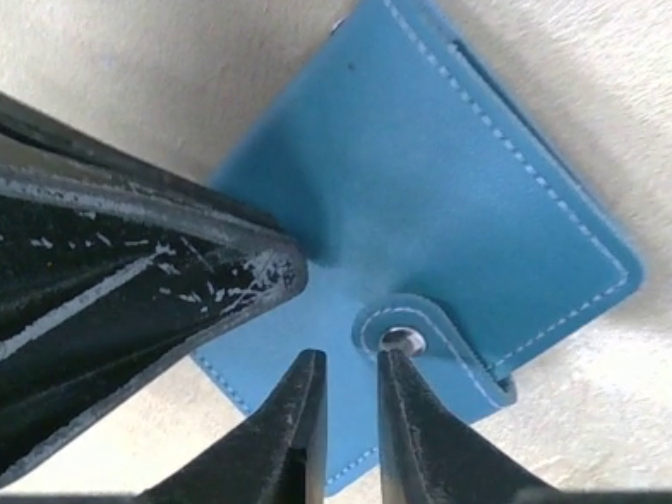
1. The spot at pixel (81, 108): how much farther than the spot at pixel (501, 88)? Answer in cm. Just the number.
4.9
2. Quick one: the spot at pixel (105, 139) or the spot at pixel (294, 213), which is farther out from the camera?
spot at pixel (105, 139)
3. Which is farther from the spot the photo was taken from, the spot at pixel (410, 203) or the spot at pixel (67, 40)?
spot at pixel (67, 40)
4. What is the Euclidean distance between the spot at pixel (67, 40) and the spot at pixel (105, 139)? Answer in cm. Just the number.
2.6
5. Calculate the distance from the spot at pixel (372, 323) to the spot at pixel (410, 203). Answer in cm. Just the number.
2.8
